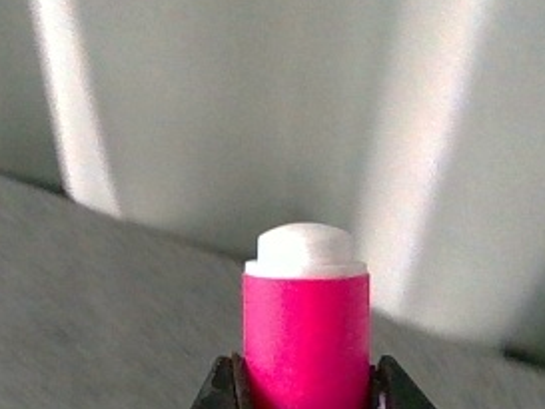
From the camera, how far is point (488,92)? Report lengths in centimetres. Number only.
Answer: 26.0
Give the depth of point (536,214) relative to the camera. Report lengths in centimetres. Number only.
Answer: 32.0
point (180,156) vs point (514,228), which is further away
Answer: point (180,156)
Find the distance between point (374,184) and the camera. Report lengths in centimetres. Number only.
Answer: 35.1
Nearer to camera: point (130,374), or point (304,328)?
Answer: point (304,328)
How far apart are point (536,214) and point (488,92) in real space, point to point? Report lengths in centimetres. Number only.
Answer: 8.0
